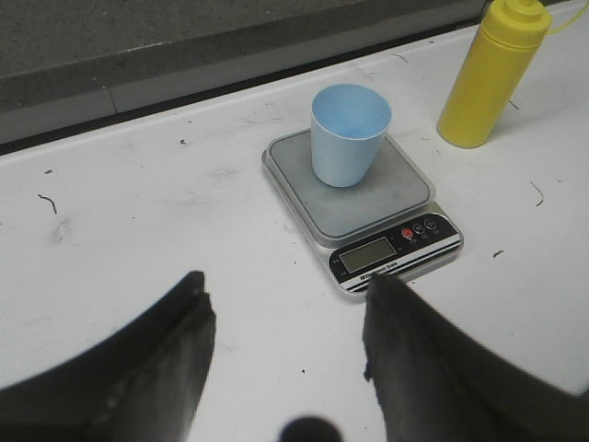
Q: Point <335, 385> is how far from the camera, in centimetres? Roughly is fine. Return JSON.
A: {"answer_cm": 38}
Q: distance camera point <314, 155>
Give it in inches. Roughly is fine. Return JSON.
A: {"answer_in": 18}
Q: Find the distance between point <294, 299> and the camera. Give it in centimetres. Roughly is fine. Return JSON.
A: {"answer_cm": 42}
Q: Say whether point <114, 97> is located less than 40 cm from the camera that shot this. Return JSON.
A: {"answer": false}
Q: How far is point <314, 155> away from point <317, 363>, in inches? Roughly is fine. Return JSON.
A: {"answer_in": 8}
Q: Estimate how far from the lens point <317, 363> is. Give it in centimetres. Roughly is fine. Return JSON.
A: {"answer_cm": 39}
